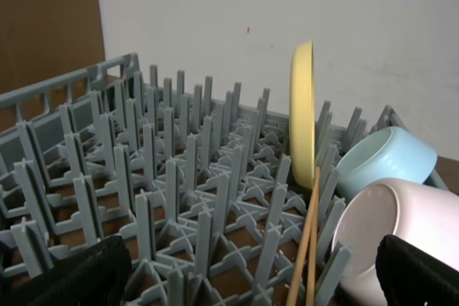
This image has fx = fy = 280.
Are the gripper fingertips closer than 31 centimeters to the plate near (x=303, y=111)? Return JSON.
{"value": true}
